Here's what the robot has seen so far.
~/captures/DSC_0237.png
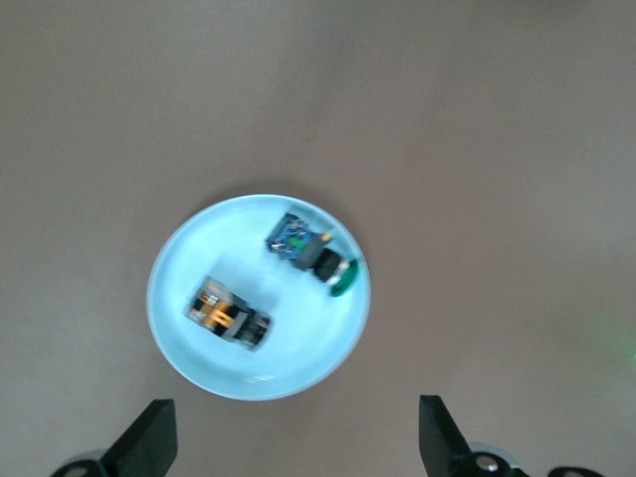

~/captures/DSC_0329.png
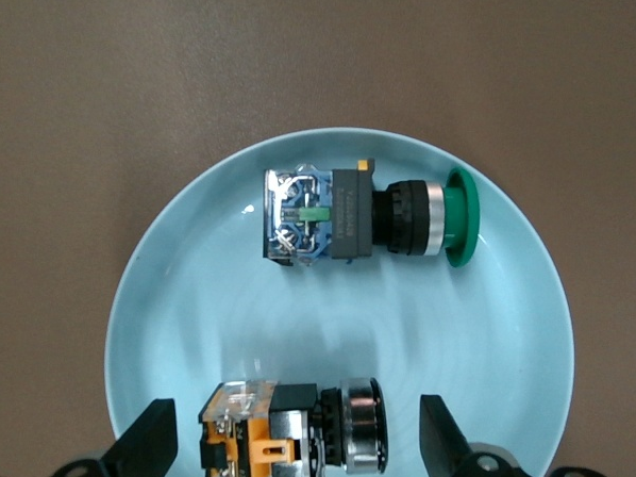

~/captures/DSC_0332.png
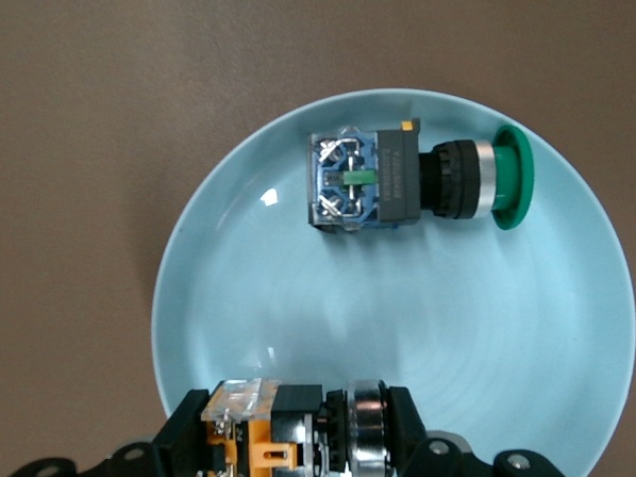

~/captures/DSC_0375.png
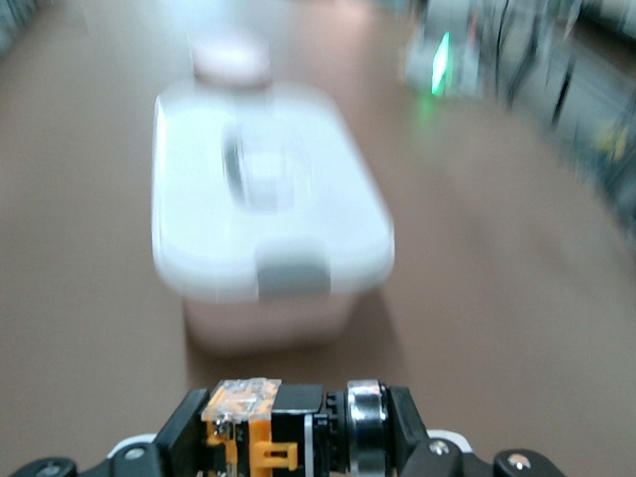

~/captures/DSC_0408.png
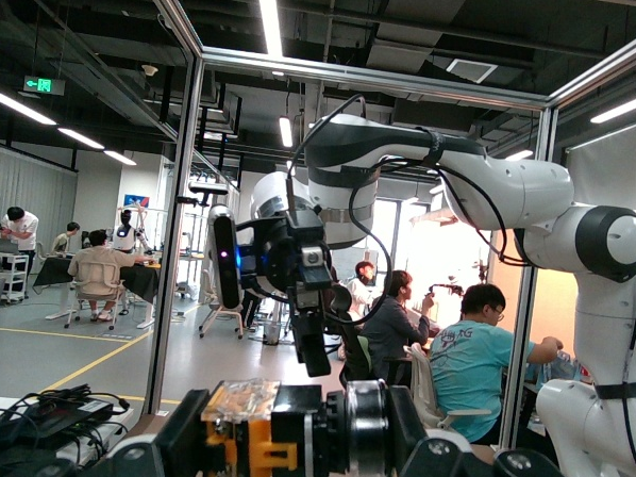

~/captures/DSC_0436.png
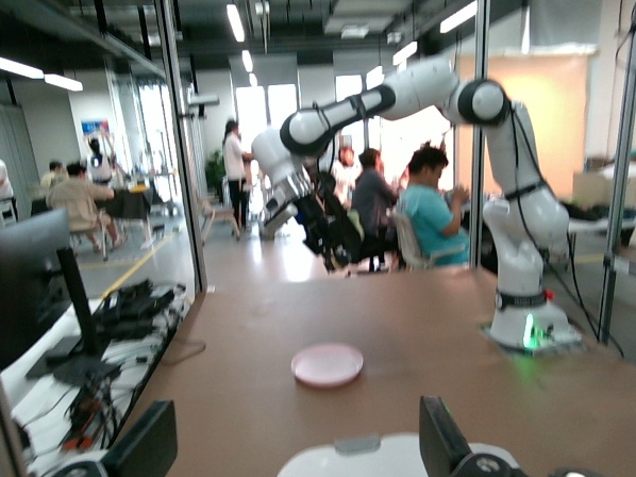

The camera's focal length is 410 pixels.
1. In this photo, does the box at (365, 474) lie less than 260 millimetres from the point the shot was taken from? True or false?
false
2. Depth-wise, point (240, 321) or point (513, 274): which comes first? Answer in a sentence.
Pretty sure it's point (513, 274).
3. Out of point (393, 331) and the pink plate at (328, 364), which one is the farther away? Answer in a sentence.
That would be point (393, 331).
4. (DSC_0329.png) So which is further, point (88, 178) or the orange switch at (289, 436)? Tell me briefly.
Farther: point (88, 178)
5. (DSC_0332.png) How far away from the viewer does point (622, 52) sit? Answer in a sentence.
Its depth is about 173 millimetres.
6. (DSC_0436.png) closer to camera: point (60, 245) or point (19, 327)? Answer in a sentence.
Pretty sure it's point (19, 327).
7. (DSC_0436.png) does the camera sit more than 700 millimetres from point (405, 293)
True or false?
true
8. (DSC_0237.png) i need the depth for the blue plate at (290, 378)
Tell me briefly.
383 millimetres from the camera.
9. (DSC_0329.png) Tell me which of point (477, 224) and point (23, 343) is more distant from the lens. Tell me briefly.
Probably point (23, 343).
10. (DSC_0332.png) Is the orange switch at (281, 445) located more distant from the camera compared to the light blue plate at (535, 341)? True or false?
false
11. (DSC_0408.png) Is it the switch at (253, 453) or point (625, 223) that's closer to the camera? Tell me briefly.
the switch at (253, 453)
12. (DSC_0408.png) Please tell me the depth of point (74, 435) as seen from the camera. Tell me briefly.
About 1034 millimetres.
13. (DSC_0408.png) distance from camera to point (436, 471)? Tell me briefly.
Around 97 millimetres.
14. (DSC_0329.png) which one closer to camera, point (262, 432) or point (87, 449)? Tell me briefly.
Point (262, 432).
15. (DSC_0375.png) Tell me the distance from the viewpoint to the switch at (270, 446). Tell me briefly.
132 millimetres or so.
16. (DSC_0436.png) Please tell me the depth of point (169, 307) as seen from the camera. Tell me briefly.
Approximately 1493 millimetres.
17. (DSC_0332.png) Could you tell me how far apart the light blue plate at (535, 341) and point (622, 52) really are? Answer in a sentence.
The distance is about 128 millimetres.
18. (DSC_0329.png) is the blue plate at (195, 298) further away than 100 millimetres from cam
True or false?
true
